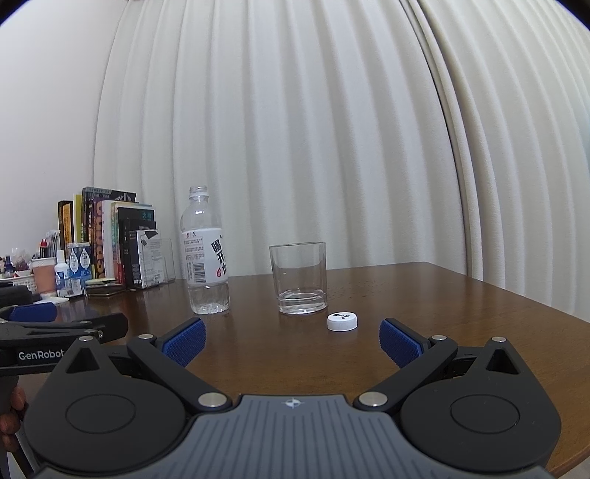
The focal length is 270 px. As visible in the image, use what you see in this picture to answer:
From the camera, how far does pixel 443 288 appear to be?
0.358 metres

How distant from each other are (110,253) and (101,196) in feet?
0.567

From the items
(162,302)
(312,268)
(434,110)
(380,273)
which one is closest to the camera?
(312,268)

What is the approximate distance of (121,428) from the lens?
0.041 m

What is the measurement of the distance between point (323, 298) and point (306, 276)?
0.038 meters

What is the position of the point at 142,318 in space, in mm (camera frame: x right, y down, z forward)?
(-197, 84, 324)

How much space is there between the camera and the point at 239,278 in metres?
0.716

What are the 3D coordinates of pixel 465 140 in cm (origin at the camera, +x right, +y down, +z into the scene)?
(47.6, -31.2, 59.5)

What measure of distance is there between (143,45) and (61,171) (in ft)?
2.156

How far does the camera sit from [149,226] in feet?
2.353

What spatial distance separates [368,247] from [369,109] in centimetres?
41.0

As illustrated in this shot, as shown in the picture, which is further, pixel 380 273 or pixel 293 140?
pixel 293 140

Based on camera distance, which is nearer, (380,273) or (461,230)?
(380,273)

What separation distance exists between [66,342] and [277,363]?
0.473ft

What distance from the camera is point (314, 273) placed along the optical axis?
32.8cm

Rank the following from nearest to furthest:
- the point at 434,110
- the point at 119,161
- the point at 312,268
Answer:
1. the point at 312,268
2. the point at 434,110
3. the point at 119,161

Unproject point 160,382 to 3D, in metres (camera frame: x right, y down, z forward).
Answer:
(-0.035, 0.034, 0.062)

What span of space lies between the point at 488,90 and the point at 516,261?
0.531 m

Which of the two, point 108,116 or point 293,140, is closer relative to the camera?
point 293,140

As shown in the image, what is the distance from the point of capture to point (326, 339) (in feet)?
0.768

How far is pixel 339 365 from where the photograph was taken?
0.589 feet

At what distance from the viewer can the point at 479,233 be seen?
1.973ft

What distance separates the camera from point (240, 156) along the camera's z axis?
788 mm
